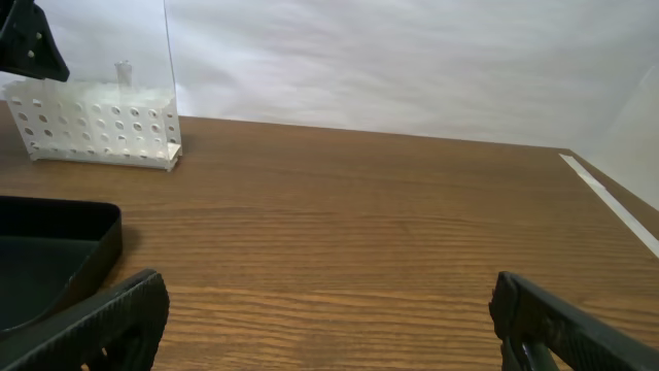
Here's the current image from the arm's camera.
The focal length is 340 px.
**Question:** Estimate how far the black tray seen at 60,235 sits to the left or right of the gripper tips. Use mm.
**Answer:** left: 271 mm

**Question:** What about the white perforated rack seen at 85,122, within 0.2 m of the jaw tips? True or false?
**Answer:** false

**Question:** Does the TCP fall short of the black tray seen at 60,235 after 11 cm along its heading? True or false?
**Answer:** true

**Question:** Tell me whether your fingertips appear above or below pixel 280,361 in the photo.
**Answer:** above

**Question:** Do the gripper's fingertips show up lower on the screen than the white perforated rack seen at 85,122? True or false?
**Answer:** true

